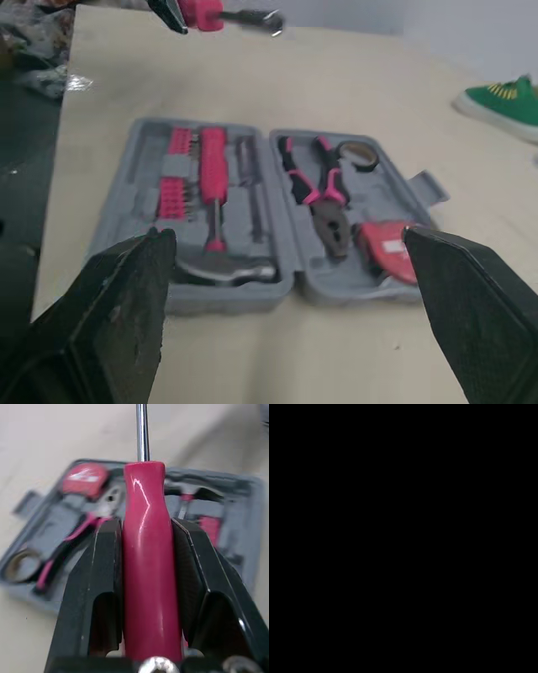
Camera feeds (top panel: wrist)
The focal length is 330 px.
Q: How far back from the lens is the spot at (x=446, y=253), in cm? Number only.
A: 7.7
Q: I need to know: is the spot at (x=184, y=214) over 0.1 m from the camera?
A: Yes.
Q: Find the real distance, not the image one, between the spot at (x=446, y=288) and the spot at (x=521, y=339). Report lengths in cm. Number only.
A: 2.1
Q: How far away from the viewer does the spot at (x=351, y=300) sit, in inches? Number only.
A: 8.2
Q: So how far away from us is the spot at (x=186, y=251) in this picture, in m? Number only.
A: 0.208
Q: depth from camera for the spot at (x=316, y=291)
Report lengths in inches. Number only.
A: 8.0
